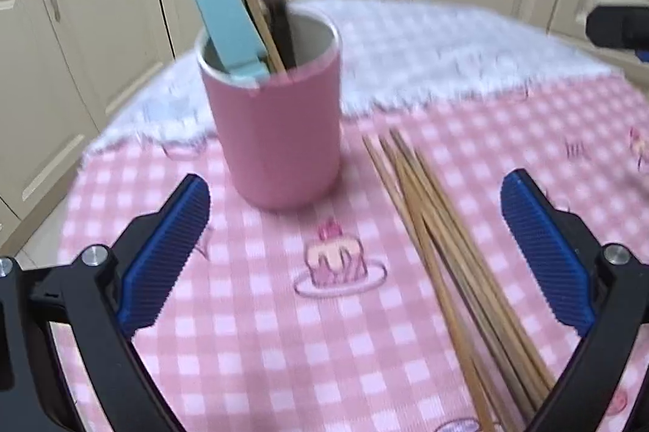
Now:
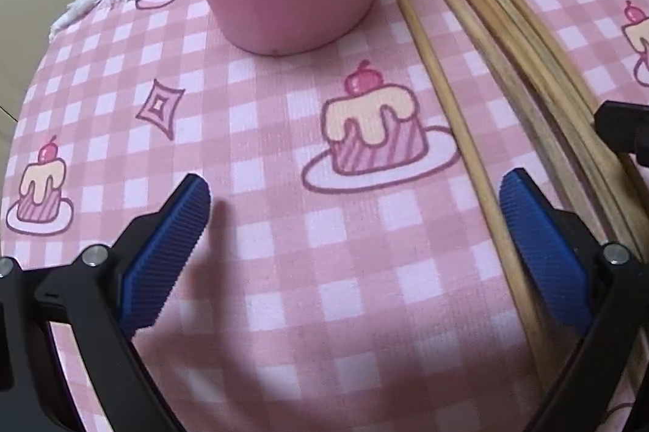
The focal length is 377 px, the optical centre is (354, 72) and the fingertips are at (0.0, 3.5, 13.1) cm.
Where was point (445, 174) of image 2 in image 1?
[377, 289]
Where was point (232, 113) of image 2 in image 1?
[248, 246]
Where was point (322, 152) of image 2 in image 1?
[306, 274]
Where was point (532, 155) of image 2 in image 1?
[427, 280]
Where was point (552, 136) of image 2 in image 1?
[443, 268]
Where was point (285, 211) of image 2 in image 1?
[284, 307]
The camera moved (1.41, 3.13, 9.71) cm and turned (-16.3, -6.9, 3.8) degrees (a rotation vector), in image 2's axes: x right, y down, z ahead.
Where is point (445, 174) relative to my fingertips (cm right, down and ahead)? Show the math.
In image 1: (377, 289)
Lens distortion: too large to triangulate
Depth ≈ 11.9 cm
Right of the camera ≈ 3.0 cm
Down from the camera ≈ 3.4 cm
Offset = (right, down, depth) - fingertips = (3.0, 3.4, 11.9) - (0.0, 3.5, 13.1) = (3.0, -0.1, -1.2) cm
Would closing now pinch that exact spot? maybe
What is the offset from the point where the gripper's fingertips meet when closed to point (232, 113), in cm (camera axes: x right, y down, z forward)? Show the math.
In image 1: (248, 246)
Lens distortion: too large to triangulate
Depth ≈ 14.2 cm
Right of the camera ≈ -4.8 cm
Down from the camera ≈ 1.6 cm
Offset = (right, down, depth) - fingertips = (-4.8, 1.6, 14.2) - (0.0, 3.5, 13.1) = (-4.8, -1.9, 1.1) cm
Would closing now pinch that exact spot? no
